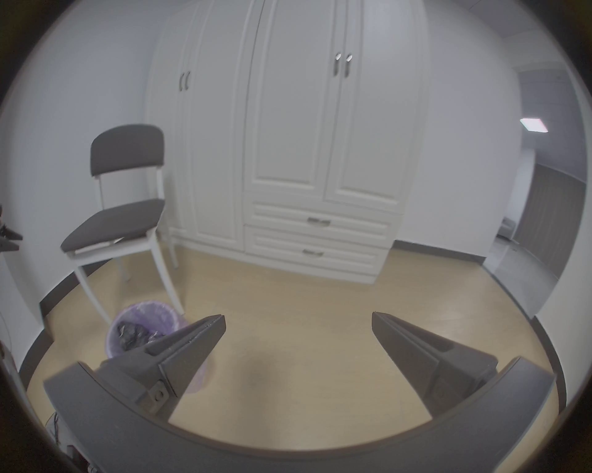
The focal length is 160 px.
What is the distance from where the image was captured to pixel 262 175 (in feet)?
2.337

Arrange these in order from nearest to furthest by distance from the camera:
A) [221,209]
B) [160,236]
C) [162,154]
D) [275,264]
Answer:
[162,154] < [221,209] < [275,264] < [160,236]

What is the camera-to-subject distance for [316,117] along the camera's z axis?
56.5 centimetres

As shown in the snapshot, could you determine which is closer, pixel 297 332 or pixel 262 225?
pixel 297 332

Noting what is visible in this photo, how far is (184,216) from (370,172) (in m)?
1.091

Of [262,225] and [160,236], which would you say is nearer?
[262,225]

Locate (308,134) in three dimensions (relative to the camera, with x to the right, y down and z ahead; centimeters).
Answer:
(5.3, -43.1, 60.4)

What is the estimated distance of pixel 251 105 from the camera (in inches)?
22.51

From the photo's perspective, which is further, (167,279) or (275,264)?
(275,264)

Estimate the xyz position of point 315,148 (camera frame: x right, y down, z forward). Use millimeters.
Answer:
(86, -376, 625)

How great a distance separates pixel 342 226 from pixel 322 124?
1.533ft

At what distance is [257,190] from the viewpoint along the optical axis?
0.746 metres

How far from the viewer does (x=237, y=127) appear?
2.053 ft

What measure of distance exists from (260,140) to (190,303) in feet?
2.707

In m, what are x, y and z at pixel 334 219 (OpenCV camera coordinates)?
(0.184, -0.084, 0.744)

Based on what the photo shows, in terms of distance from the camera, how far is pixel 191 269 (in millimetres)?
845

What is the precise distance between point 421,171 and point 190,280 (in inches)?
68.90

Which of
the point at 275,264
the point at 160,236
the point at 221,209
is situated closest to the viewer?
the point at 221,209

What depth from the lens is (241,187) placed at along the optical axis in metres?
0.757

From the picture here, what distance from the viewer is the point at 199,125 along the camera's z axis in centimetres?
63.5

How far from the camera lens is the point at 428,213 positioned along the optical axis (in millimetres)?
1122

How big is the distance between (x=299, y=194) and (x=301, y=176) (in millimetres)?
83

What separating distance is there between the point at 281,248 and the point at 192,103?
93.0 cm
